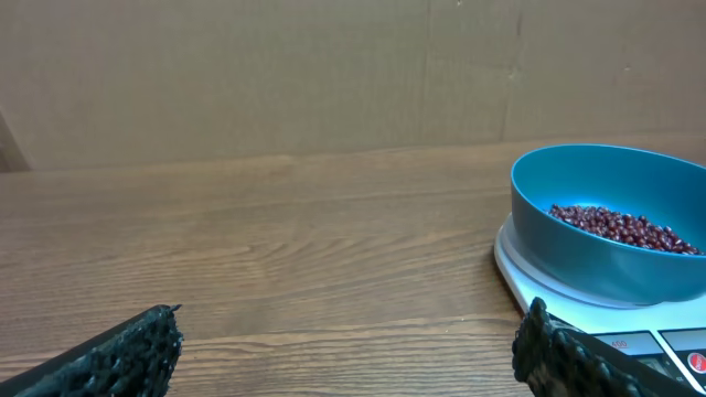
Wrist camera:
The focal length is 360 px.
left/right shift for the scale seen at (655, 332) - right: 0.220 m
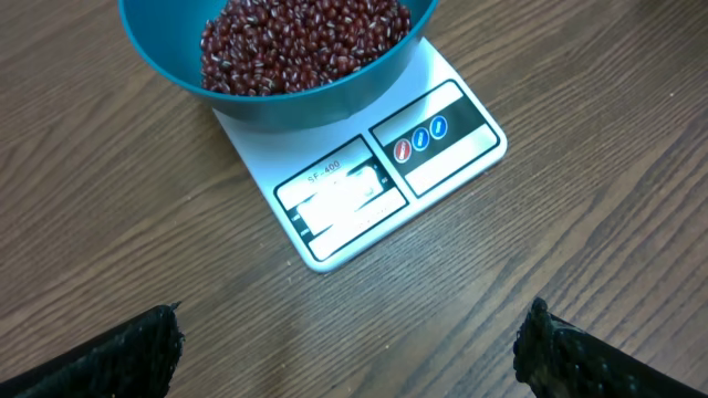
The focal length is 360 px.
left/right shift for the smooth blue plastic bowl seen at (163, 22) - left: 0.109 m
